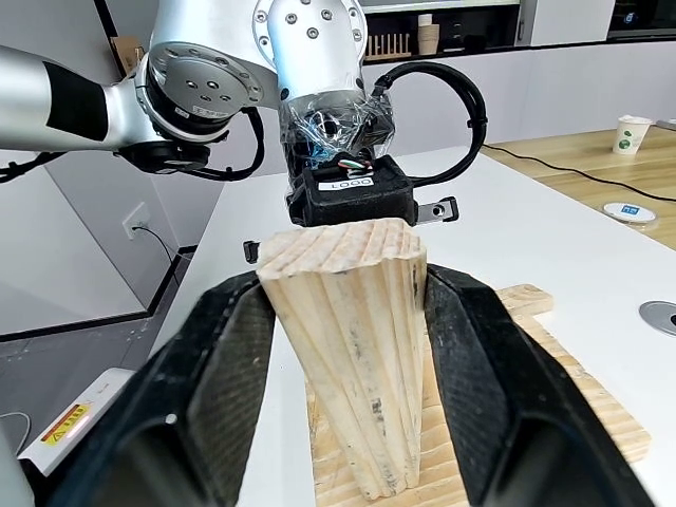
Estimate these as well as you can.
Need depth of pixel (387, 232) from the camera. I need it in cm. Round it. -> Roughly 10 cm.
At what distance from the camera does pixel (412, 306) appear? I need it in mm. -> 96 mm or so.
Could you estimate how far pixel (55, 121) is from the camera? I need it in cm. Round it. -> Close to 22 cm.
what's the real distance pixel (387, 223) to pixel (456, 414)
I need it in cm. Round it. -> Roughly 6 cm.
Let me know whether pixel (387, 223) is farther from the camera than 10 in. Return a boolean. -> false
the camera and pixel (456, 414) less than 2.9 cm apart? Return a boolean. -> false
